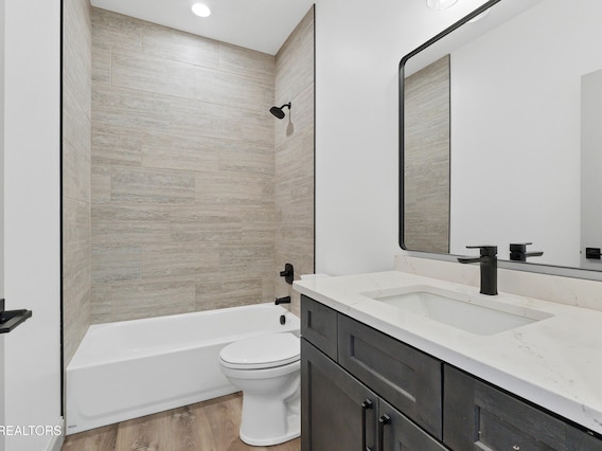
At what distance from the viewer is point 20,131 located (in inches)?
49.6

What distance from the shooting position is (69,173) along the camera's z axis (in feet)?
5.70

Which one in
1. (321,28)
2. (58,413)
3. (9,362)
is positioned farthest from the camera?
(321,28)

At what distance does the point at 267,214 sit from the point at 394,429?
2282 mm

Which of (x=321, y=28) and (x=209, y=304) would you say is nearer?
(x=321, y=28)

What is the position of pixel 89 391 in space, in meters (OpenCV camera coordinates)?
(-1.18, 0.93, 1.75)

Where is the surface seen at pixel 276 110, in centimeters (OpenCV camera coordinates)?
(-20, -94, 252)

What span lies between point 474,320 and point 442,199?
0.53 metres

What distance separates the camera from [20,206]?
127cm

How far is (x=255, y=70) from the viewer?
2.85 m

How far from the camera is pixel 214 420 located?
1.82 meters

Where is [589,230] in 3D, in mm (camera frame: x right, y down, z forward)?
(817, 13, 855)

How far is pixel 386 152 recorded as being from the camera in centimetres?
158

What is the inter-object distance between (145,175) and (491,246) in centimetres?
239

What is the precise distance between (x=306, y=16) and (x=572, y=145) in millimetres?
2102

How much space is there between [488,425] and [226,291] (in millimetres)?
2393

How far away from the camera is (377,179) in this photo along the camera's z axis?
1632mm

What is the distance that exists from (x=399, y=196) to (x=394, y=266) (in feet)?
1.14

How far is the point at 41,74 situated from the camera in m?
1.41

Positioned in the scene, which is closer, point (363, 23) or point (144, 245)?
point (363, 23)

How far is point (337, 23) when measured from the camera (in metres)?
1.94

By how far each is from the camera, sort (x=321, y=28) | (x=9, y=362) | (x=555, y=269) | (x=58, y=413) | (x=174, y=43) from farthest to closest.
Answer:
(x=174, y=43) → (x=321, y=28) → (x=58, y=413) → (x=9, y=362) → (x=555, y=269)

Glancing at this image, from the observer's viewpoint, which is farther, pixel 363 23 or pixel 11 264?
pixel 363 23
